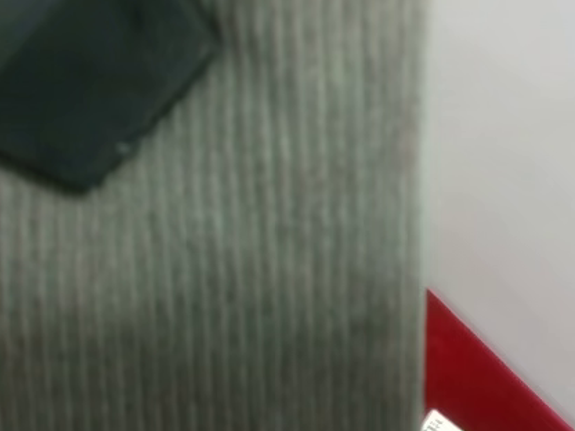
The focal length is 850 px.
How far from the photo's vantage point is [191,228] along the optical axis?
8.6 centimetres

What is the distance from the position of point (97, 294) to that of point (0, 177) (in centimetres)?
1.5

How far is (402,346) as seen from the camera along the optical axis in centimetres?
9.4

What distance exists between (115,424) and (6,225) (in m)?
0.024

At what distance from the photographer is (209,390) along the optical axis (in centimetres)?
9.1

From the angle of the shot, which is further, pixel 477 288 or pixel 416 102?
pixel 477 288

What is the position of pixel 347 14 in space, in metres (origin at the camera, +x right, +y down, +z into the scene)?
(0.006, -0.019, 0.081)

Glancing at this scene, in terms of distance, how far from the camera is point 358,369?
9.2cm

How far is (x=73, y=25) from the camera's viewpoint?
0.076 m

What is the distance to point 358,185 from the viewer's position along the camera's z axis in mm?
86

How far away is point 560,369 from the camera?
476mm

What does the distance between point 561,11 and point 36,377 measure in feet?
1.365

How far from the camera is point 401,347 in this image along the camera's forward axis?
0.094 m

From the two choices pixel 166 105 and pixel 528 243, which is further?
pixel 528 243

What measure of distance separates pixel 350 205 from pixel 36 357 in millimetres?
37

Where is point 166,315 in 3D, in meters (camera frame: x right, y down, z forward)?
(-0.013, 0.010, 0.088)

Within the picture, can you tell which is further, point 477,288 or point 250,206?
point 477,288

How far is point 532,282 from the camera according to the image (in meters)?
0.477

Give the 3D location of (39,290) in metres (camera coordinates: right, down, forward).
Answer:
(-0.026, 0.008, 0.087)
